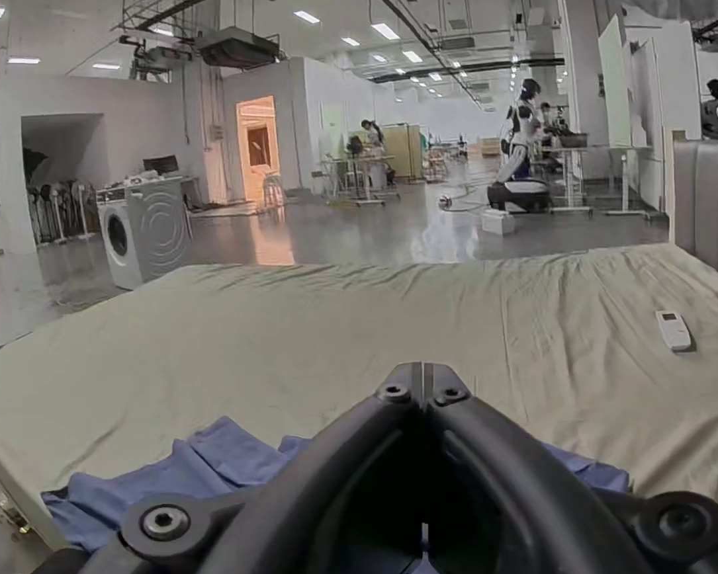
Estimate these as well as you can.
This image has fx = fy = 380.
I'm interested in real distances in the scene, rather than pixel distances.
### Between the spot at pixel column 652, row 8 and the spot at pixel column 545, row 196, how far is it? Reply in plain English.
In the real scene, the spot at pixel column 545, row 196 and the spot at pixel column 652, row 8 are separated by 313cm, point to point.

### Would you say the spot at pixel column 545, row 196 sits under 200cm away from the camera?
No

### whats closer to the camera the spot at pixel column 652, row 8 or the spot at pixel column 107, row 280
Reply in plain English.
The spot at pixel column 652, row 8 and the spot at pixel column 107, row 280 differ in depth, and the closer of them is the spot at pixel column 652, row 8.

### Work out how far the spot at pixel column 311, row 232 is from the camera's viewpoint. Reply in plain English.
The spot at pixel column 311, row 232 is at a depth of 457cm.

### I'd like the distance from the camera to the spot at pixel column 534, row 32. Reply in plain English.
Looking through the camera, the spot at pixel column 534, row 32 is about 583cm away.

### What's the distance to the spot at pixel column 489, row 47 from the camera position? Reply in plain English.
The distance between the lens and the spot at pixel column 489, row 47 is 661cm.

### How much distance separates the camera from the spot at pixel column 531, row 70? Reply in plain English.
Looking through the camera, the spot at pixel column 531, row 70 is about 618cm away.

